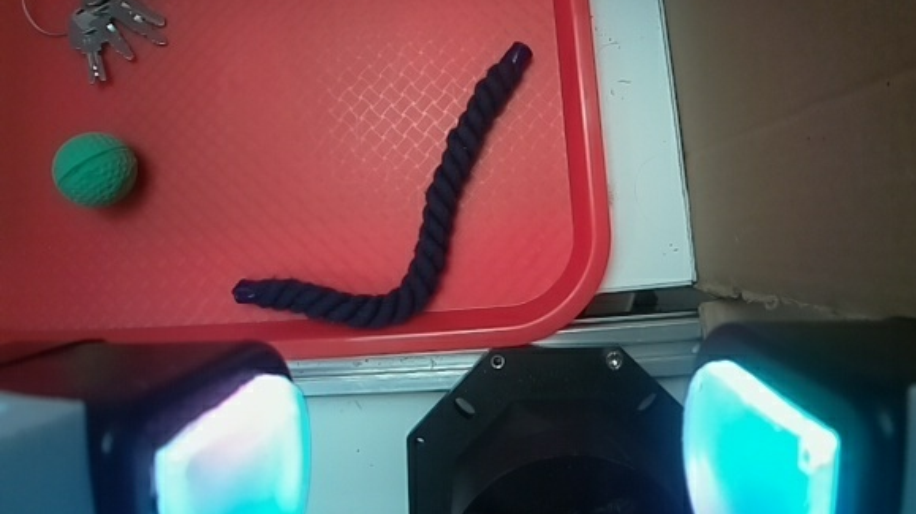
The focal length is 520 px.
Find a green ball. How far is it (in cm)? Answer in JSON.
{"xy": [95, 168], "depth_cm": 26.0}
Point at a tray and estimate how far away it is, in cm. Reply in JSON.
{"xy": [582, 113], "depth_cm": 28.1}
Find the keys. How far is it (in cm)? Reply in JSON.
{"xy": [102, 19], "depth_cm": 30.1}
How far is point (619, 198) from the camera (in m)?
0.289
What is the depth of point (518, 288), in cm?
28.5
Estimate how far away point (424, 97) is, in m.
0.296
